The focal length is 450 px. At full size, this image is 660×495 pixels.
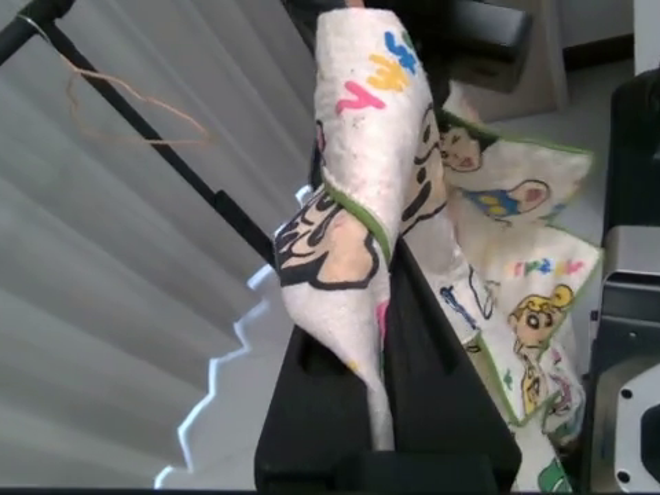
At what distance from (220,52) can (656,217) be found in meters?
1.439

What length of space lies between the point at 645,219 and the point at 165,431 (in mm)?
1405

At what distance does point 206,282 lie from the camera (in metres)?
1.490

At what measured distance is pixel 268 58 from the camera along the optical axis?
170.2 centimetres

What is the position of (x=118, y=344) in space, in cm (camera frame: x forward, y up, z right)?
(124.9, -27.6, -59.9)

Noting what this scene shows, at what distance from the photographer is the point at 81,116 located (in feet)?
3.716

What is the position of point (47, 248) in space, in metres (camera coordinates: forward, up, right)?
(1.078, -0.002, -0.696)

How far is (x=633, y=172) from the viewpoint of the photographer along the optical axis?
42.7 cm

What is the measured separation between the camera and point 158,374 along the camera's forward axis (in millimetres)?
1359

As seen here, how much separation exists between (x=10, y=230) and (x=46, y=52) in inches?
17.05

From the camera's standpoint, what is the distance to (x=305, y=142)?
6.247ft

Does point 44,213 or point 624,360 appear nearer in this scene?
point 624,360

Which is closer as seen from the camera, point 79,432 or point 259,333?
point 79,432

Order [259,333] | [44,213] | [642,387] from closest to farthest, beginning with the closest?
[642,387] → [44,213] → [259,333]

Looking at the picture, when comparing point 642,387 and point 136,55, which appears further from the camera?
point 136,55

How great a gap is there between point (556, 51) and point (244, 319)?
54.29 inches

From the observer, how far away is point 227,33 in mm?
1527

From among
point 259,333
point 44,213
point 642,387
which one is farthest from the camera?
point 259,333

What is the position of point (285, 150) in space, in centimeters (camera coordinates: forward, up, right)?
(180.8, 39.1, -18.2)

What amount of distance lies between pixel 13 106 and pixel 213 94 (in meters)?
0.626

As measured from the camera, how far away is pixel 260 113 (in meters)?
1.677

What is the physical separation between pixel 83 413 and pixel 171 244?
52.5cm

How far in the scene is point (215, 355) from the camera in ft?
5.048
